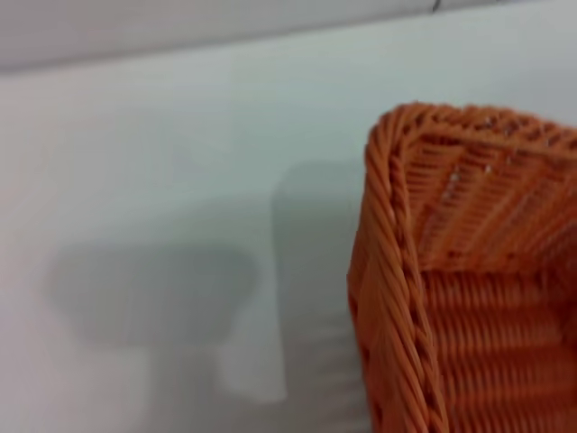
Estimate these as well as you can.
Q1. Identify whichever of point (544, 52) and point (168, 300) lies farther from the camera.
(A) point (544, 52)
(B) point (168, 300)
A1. (A) point (544, 52)

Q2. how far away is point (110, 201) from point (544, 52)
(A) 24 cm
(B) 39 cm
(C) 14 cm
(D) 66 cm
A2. (B) 39 cm

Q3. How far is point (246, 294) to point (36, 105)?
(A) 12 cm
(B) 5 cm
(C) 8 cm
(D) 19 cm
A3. (D) 19 cm

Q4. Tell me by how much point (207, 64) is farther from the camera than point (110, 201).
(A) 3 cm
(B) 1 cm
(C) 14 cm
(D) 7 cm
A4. (D) 7 cm

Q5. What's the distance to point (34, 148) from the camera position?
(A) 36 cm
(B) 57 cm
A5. (A) 36 cm

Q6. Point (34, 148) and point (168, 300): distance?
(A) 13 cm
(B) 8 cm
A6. (A) 13 cm

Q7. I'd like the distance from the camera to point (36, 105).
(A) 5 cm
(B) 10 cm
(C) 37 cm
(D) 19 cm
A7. (C) 37 cm

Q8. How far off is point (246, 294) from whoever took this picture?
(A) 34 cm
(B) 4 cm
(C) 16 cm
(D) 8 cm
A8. (A) 34 cm

